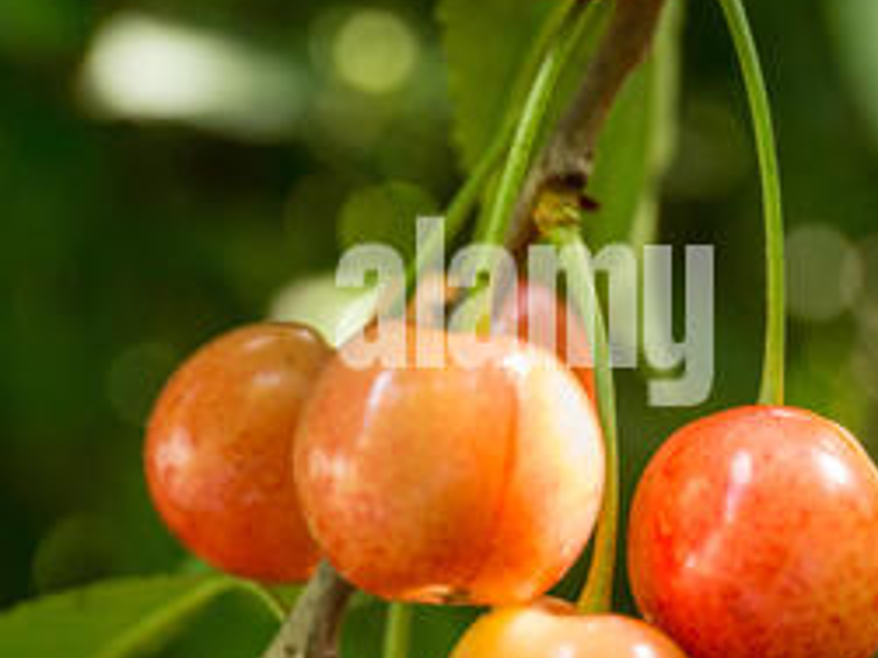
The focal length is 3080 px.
[request] distance from camera to the ripe cherry @ (449, 467) in mm? Reply in plain English.
[reply] Looks like 214 millimeters.
[request] Depth reading at the cherry stem @ (764, 162) in mm? Reply in plain English.
[reply] That's 240 millimeters.
[request] how far is it pixel (795, 467) to pixel (351, 544)
(Unit: mm) Reply in plain English.
[reply] ~32 millimeters
